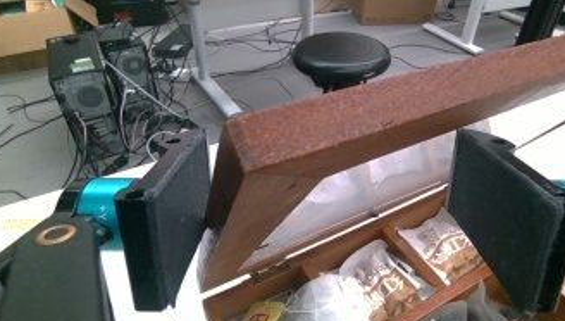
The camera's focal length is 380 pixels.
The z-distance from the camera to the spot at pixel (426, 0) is 253.6cm.
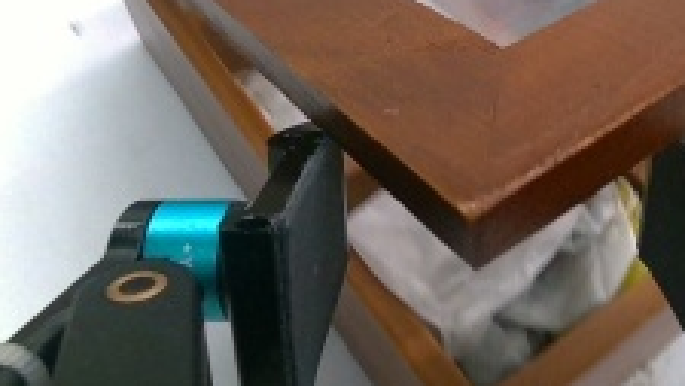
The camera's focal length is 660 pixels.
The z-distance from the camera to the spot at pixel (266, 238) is 7.6cm.
